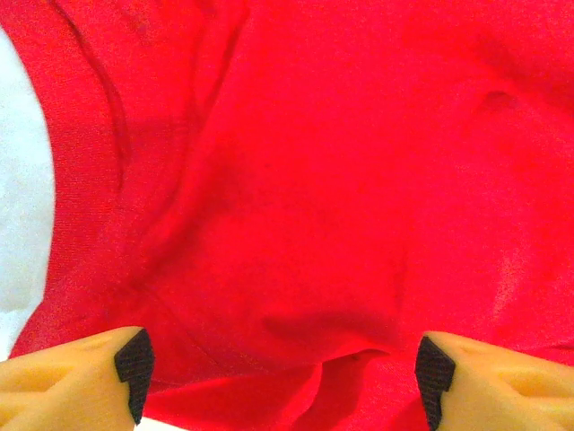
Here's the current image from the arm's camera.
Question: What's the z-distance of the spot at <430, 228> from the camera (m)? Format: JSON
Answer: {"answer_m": 0.16}

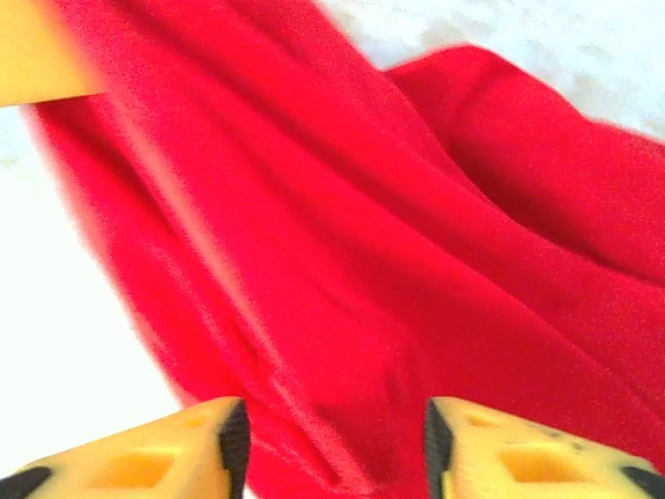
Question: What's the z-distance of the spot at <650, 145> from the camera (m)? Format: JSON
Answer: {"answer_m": 0.28}

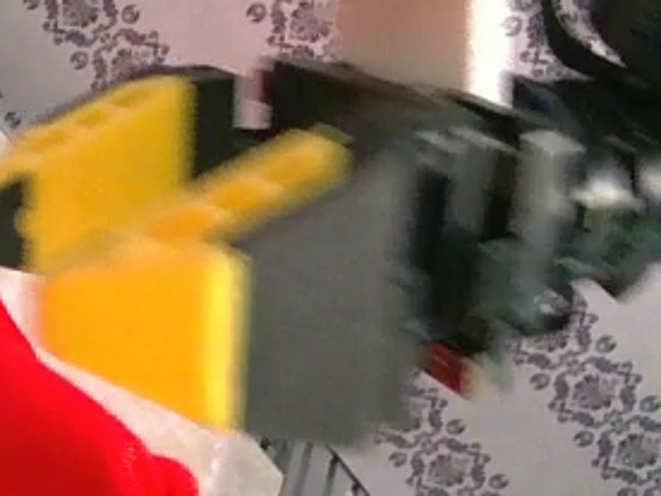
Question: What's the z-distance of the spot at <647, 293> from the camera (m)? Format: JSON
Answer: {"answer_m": 0.73}

